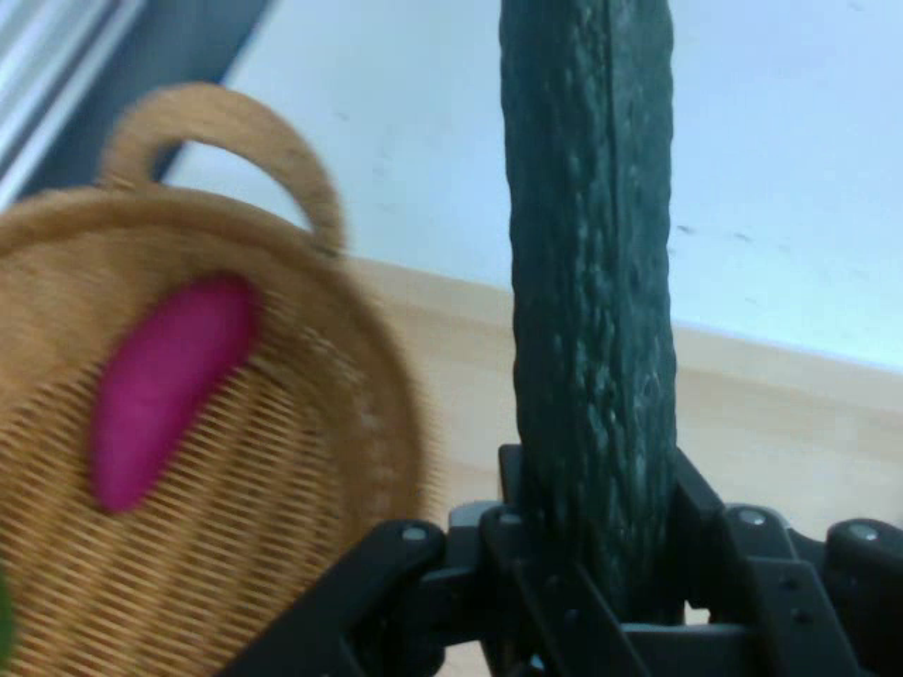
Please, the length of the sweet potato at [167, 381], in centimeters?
10.4 centimeters
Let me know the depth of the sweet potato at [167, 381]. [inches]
14.2 inches
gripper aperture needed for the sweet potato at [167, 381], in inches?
1.7 inches
